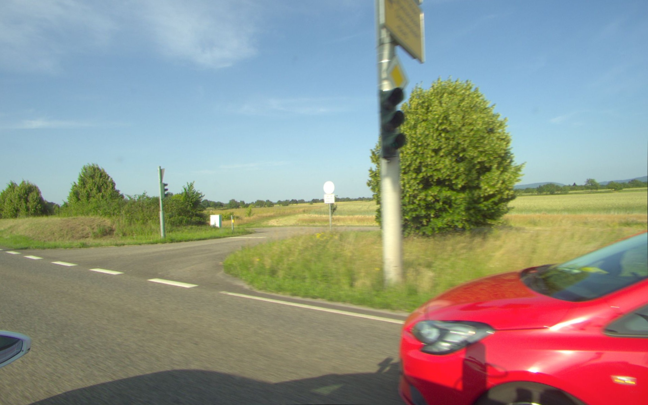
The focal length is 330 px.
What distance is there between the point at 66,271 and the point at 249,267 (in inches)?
210

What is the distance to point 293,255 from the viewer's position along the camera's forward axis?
8.13 metres

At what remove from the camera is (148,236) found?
19300mm

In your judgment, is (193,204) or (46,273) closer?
(46,273)

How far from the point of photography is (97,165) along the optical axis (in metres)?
34.6

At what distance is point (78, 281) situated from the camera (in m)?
7.64

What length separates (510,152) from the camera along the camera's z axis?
14812mm

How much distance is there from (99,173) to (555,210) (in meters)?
51.5

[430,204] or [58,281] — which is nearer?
[58,281]

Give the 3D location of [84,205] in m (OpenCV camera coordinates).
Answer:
(-19.25, -0.23, 26.55)

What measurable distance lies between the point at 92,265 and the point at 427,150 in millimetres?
12467

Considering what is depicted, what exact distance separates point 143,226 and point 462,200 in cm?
1953

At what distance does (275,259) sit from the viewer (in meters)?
8.31

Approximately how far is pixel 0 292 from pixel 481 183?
14529 mm

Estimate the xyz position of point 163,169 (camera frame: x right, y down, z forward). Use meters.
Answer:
(-9.20, -2.17, 18.94)

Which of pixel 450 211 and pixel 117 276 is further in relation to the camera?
pixel 450 211

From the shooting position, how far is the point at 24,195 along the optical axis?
41.7 m

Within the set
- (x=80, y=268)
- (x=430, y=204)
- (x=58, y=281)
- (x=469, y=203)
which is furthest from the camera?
(x=430, y=204)

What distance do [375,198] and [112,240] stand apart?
15064 mm

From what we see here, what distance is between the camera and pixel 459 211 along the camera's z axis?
13454 mm

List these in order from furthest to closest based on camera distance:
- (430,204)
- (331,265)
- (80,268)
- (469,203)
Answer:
(430,204), (469,203), (80,268), (331,265)

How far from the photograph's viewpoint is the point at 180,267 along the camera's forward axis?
31.9ft

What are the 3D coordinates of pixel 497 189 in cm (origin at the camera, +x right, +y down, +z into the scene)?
(679, -74, 1301)
